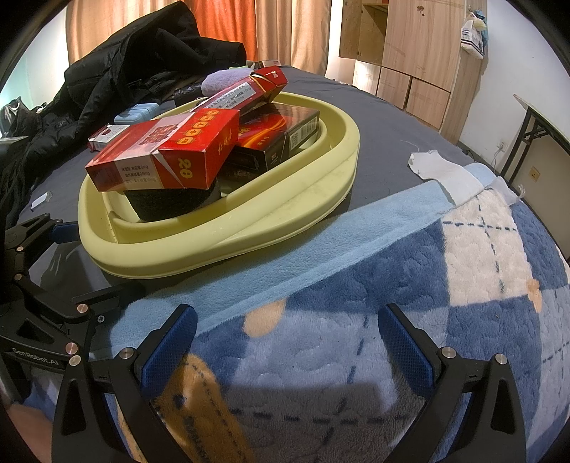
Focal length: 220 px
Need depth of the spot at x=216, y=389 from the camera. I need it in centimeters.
8.5 centimeters
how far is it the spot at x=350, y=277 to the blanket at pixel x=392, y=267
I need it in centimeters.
2.8 centimeters
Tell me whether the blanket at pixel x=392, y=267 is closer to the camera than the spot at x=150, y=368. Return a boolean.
false
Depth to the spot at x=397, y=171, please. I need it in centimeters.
18.1 centimeters
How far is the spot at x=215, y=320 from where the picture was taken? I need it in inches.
4.2 inches
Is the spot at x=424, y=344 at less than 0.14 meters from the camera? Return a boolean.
true
